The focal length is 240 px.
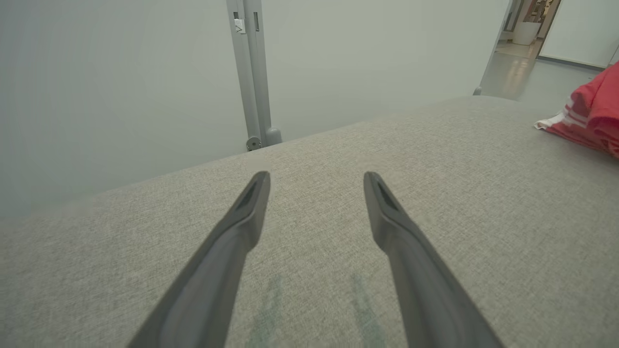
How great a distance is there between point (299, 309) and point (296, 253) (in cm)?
3.5

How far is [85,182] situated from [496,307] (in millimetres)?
637

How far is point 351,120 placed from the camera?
742 millimetres

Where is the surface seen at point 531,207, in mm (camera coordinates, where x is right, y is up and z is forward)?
(187, -35, 193)

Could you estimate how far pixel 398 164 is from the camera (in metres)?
0.25

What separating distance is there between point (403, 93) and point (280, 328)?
0.83 m

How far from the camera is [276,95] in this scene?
1.918 feet

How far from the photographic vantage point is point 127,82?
1.347 ft

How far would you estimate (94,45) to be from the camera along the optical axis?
1.195ft

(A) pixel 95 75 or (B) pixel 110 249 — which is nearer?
(B) pixel 110 249

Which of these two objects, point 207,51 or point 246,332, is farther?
point 207,51

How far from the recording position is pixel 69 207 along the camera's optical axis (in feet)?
0.66

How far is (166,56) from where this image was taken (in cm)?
42.3

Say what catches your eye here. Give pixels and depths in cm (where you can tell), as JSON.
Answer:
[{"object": "jersey", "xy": [593, 118]}, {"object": "grey post", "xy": [247, 75], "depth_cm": 51.9}]

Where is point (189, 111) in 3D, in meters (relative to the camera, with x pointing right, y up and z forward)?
(-0.252, 0.116, 0.488)

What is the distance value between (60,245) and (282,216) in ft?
0.54

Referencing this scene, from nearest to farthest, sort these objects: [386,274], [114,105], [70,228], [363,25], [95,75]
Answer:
[386,274] → [70,228] → [95,75] → [114,105] → [363,25]

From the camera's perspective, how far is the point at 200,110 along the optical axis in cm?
49.8
